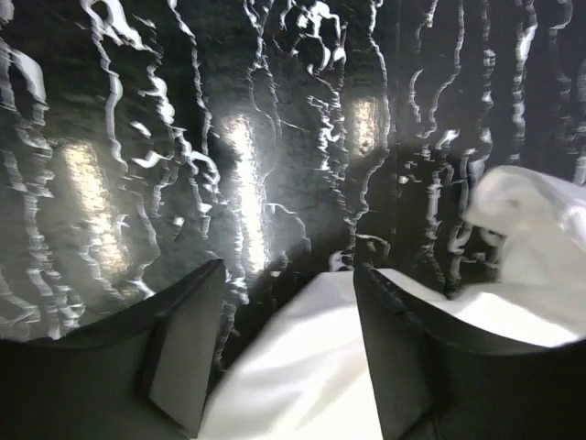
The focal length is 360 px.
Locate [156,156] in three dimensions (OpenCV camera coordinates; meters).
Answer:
(-0.093, -0.045, 0.240)

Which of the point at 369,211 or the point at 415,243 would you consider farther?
the point at 415,243

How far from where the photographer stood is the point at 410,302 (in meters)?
0.099

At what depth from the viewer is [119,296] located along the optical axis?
26.5 centimetres

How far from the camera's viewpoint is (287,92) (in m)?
0.254

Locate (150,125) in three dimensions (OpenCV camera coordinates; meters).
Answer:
(-0.094, -0.064, 0.233)

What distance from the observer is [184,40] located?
0.223 meters

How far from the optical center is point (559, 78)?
1.072 ft

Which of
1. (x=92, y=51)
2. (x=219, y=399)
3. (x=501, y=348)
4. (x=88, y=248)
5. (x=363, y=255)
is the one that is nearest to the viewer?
(x=501, y=348)

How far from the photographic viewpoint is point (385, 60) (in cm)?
26.9

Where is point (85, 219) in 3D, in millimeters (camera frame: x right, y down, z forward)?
(-141, -3, 240)

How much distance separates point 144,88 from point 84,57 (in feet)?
0.116

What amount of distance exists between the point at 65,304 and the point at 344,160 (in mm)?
234

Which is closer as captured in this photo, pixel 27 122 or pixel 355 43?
pixel 27 122

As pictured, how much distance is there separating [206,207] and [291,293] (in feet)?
0.355

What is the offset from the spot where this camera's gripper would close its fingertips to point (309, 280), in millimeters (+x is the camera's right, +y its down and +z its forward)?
(15, 30, 165)

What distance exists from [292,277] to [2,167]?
0.215 m

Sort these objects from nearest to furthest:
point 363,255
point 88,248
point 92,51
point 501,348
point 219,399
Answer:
point 501,348 < point 92,51 < point 88,248 < point 219,399 < point 363,255

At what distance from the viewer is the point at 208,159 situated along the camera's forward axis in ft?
0.826

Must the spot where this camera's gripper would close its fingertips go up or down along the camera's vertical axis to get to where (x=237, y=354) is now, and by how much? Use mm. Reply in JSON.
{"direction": "down", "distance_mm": 97}

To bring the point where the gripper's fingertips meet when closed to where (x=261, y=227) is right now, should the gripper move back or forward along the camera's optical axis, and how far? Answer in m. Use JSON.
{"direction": "forward", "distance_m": 0.134}

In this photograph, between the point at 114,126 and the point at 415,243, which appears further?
the point at 415,243

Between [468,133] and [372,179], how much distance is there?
0.100 metres

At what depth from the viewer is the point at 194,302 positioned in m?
0.102

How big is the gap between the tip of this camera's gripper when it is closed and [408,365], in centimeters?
7.5

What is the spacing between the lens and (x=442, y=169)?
0.319 metres

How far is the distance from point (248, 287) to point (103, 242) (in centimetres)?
11.5
